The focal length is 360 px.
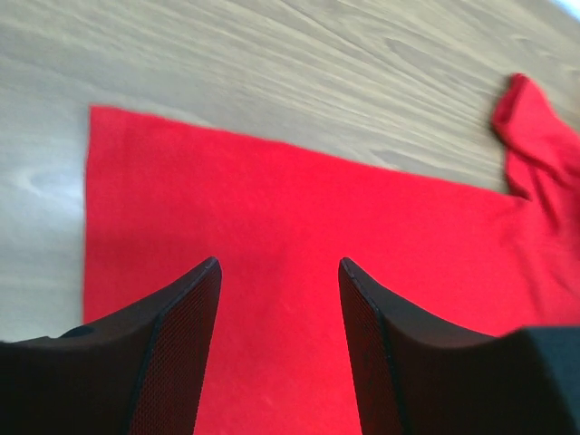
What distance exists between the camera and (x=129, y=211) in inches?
8.24

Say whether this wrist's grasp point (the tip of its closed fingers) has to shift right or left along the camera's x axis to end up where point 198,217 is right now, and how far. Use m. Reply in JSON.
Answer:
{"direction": "left", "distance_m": 0.054}

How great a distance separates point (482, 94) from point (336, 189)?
0.19 meters

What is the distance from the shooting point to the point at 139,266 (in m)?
0.21

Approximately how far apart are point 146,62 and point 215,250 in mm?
123

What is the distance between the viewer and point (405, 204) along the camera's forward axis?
29.5 cm

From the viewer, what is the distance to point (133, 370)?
0.07 metres

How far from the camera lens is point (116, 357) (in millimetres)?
64

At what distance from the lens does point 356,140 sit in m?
0.28

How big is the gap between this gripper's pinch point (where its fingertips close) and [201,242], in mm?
93

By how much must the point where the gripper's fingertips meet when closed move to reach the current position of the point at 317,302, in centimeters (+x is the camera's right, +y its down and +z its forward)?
(2.5, 4.0, 11.1)

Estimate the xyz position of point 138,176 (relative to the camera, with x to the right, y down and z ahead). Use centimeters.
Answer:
(-9.2, -2.7, 21.2)

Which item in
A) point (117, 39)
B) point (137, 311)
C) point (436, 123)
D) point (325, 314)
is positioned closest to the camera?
point (137, 311)

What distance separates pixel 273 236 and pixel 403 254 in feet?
0.38

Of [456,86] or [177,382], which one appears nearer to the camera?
[177,382]

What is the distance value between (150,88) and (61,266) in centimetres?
11.7

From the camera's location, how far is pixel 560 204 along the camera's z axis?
0.38 metres

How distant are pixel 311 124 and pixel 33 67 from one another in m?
0.17

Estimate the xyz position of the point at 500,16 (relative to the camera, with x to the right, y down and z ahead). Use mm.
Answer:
(207, -204, 349)

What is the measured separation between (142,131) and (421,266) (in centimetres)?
23.9

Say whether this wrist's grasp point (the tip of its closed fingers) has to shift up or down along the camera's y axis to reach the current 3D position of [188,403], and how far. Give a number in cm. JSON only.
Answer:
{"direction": "down", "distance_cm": 3.7}

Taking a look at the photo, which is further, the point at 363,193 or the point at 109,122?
the point at 363,193

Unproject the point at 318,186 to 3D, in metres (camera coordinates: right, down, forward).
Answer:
(0.019, -0.026, 0.262)

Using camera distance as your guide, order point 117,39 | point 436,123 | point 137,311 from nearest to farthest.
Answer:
1. point 137,311
2. point 117,39
3. point 436,123

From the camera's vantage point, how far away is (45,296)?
0.19 metres

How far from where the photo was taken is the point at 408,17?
0.983 ft

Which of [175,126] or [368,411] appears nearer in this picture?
[368,411]
